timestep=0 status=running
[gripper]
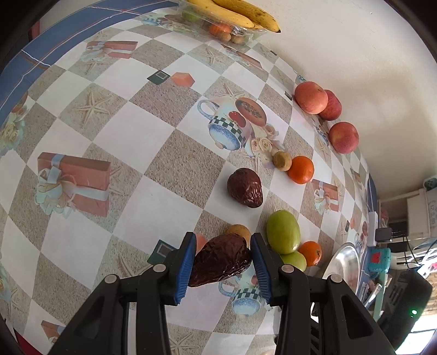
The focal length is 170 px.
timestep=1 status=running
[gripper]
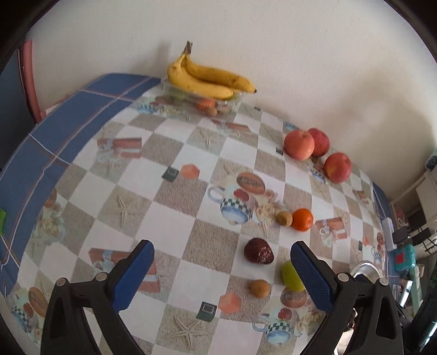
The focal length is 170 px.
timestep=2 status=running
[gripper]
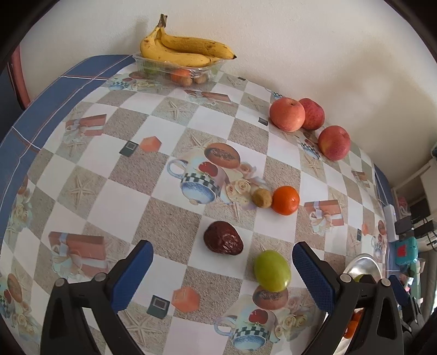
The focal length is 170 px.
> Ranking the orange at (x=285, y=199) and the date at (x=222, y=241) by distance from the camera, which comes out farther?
the orange
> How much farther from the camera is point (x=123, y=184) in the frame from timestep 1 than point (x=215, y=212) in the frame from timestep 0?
0.053 m
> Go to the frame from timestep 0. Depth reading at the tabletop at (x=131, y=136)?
0.139 m
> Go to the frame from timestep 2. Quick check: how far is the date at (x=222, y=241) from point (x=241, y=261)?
0.046 m
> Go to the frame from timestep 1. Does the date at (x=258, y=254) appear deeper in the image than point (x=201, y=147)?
no
